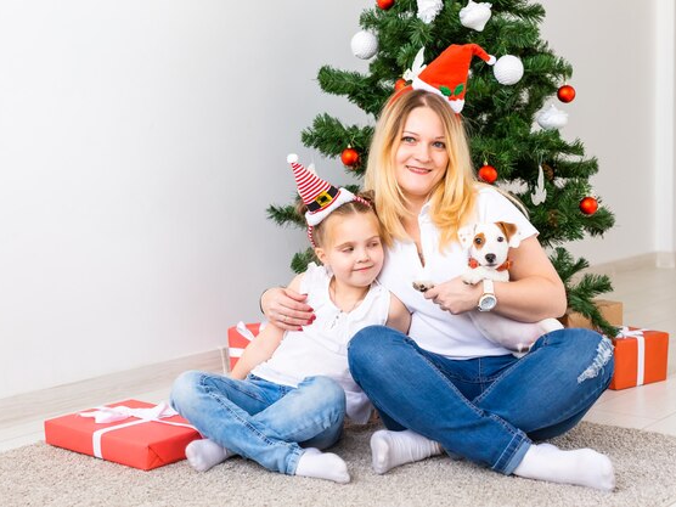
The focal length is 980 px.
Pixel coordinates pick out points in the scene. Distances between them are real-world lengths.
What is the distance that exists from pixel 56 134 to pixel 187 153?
0.36 m

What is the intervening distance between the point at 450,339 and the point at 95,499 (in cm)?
68

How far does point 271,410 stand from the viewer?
1737 millimetres

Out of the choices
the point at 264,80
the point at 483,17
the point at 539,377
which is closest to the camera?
the point at 539,377

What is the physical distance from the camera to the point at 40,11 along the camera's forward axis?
218cm

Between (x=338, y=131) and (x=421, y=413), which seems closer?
(x=421, y=413)

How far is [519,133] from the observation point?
7.22ft

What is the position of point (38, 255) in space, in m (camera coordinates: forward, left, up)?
(2.20, 0.67, -0.01)

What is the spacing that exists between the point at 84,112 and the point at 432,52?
82cm

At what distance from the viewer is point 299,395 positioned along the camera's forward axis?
68.6 inches

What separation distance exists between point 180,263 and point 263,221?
29 cm

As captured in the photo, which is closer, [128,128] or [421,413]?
[421,413]

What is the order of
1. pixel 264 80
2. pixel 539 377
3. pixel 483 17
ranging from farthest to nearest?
pixel 264 80 → pixel 483 17 → pixel 539 377

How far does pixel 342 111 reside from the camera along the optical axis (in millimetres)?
2846

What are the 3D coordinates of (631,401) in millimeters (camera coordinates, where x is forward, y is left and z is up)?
(2169, -654, -331)

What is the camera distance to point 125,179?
7.72 ft

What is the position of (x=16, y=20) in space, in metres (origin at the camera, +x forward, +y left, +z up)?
(2.14, 0.70, 0.51)

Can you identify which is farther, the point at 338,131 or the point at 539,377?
the point at 338,131

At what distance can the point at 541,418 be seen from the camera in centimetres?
163

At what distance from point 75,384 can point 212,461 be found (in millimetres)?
654

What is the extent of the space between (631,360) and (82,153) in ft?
4.50

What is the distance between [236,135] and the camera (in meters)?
2.58

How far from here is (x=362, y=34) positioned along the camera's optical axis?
231cm
